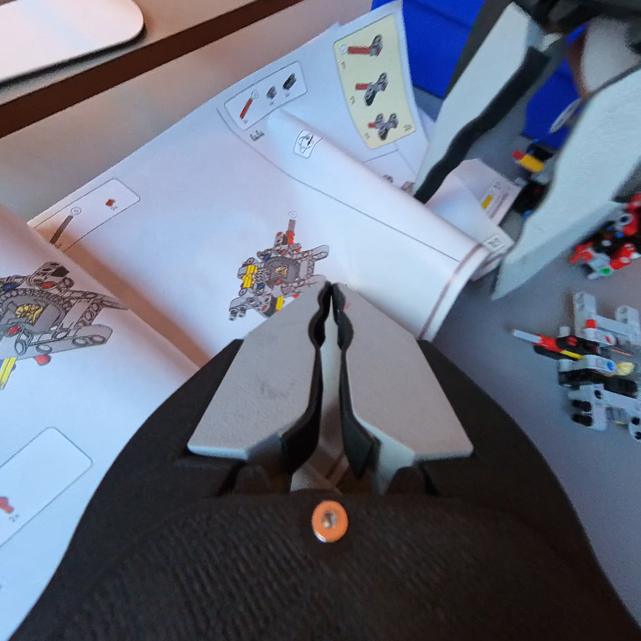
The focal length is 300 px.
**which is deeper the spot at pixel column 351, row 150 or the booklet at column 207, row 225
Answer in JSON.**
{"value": "spot at pixel column 351, row 150"}

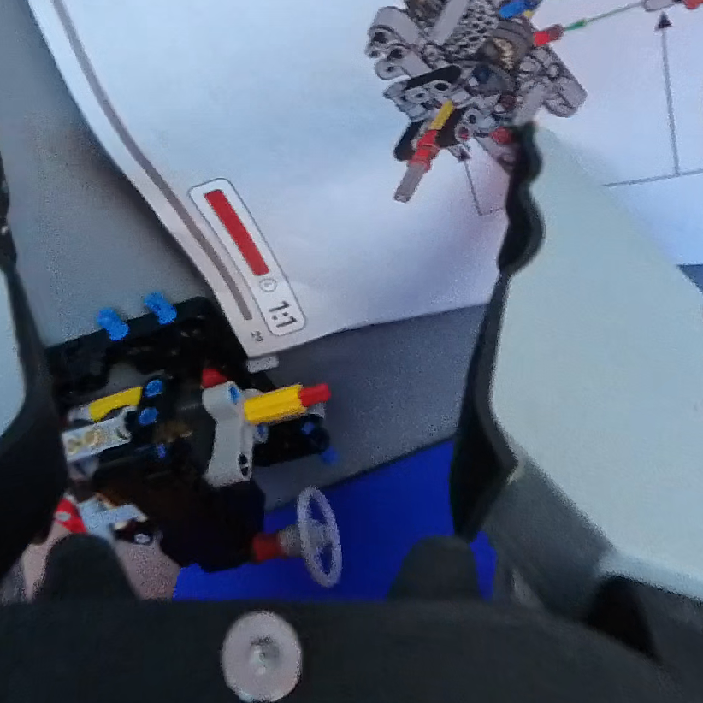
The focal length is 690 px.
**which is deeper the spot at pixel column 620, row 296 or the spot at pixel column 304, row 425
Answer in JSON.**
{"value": "spot at pixel column 304, row 425"}

